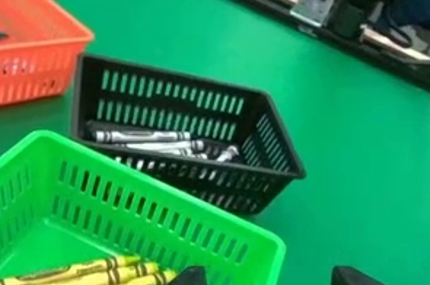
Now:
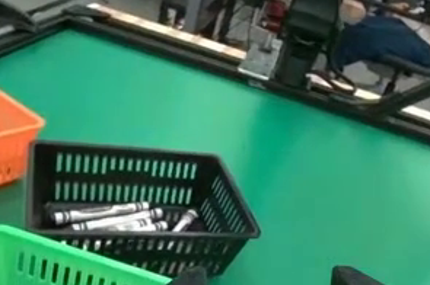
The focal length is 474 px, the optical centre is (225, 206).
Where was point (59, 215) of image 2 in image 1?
[100, 134]
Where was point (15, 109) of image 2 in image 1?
[64, 20]
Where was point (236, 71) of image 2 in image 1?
[288, 14]
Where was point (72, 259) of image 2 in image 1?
[114, 174]
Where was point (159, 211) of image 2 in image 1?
[200, 143]
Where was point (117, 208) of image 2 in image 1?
[158, 135]
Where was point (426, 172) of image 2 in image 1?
out of view
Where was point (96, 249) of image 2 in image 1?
[139, 168]
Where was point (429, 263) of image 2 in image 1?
out of view
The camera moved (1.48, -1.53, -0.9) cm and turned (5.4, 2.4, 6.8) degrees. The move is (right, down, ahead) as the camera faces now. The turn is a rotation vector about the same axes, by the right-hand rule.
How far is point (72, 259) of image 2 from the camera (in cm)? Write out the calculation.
In image 1: (114, 174)
Lens distortion: small
With the camera's turn undone = (114, 174) rotated by (-5.4, -2.4, -6.8) degrees = (93, 233)
Disparity in y = 233 - 259 = -26 px
Pixels from centre = 233 - 206 = 27 px
Depth = (focal length * move down - pixels from centre * move ahead) / disparity = (474 * (-1.53) - 27 * (-0.9)) / (-26) = (-725.22 - (-24.3)) / (-26) = -700.92 / (-26) = 27.0 cm
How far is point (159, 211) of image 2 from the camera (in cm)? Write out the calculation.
In image 1: (200, 143)
Lens distortion: small
With the camera's turn undone = (200, 143) rotated by (-5.4, -2.4, -6.8) degrees = (176, 192)
Disparity in y = 192 - 211 = -19 px
Pixels from centre = 192 - 206 = -14 px
Depth = (focal length * move down - pixels from centre * move ahead) / disparity = (474 * (-1.53) - (-14) * (-0.9)) / (-19) = (-725.22 - 12.6) / (-19) = -737.82 / (-19) = 38.8 cm
